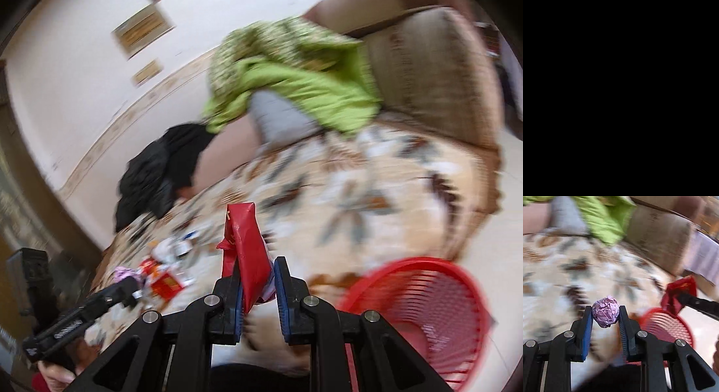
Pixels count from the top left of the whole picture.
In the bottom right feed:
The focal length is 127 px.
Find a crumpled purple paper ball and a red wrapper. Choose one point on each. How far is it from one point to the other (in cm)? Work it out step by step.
Crumpled purple paper ball: at (606, 314), depth: about 10.9 cm
Red wrapper: at (679, 292), depth: about 19.3 cm
Offset across the image: about 12.7 cm
Depth offset = 19.3 - 10.9 = 8.4 cm
Total distance = sqrt(offset across the image^2 + depth offset^2) = sqrt(12.7^2 + 8.4^2) = 15.2 cm
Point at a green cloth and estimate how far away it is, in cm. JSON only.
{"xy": [586, 197], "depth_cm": 66.5}
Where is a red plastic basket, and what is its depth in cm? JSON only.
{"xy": [668, 325], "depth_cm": 38.4}
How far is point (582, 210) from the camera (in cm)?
69.3
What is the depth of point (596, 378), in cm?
19.7
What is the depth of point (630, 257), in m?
0.664
